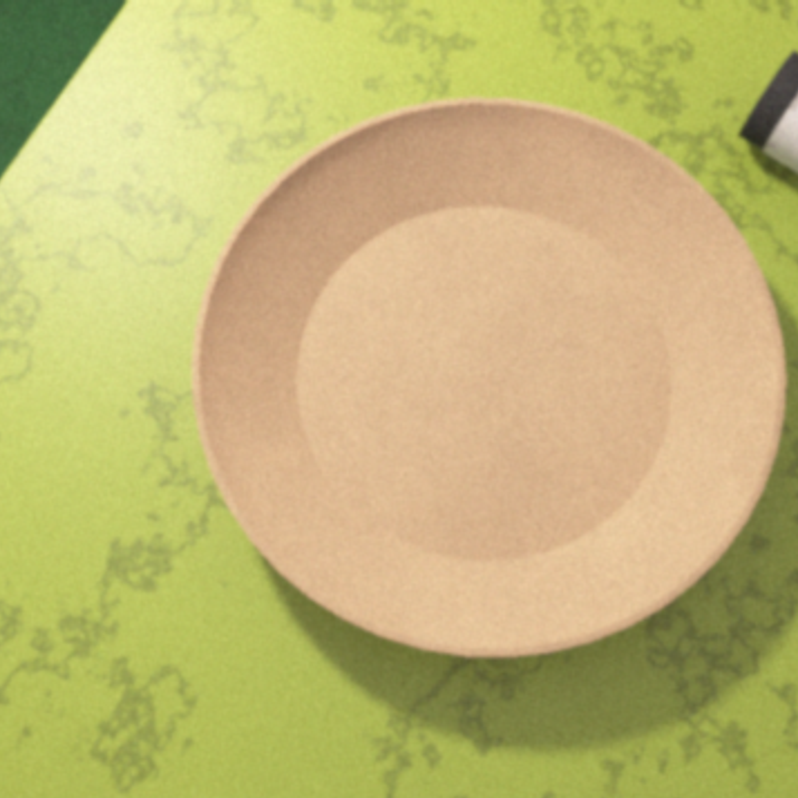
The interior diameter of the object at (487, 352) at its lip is 26.6 cm.
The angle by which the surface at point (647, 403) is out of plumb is 90 degrees.
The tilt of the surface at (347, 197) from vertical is 57 degrees.
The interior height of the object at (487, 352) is 2.9 cm.
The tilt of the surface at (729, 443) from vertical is 55 degrees.
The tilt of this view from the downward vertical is 18 degrees.
